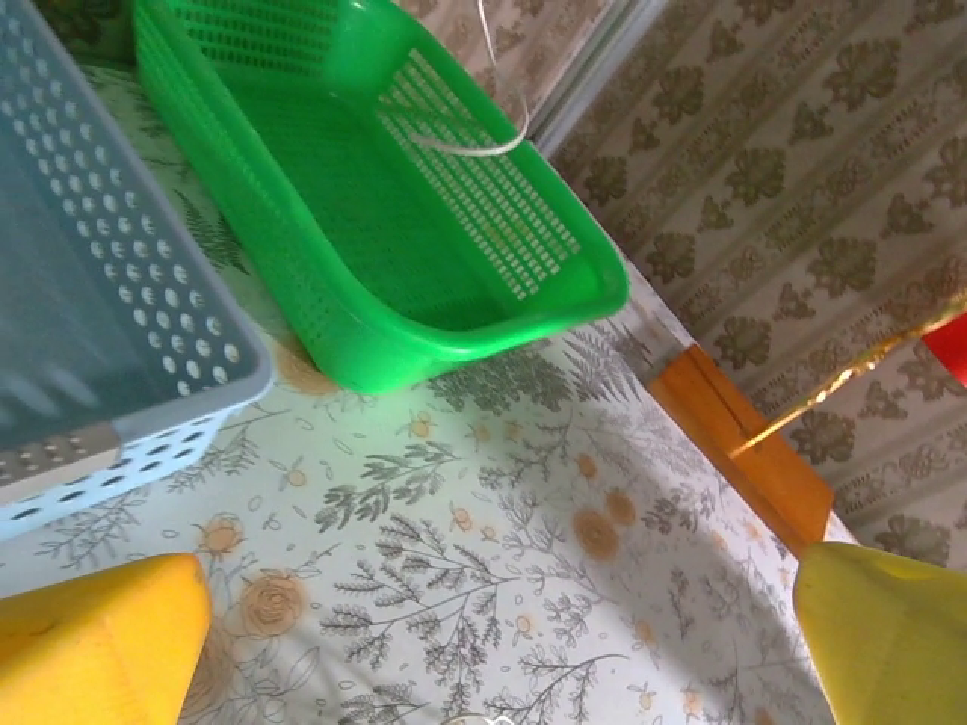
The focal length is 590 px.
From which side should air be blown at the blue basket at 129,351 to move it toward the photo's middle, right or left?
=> left
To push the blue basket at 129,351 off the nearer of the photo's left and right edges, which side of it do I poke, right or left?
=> right
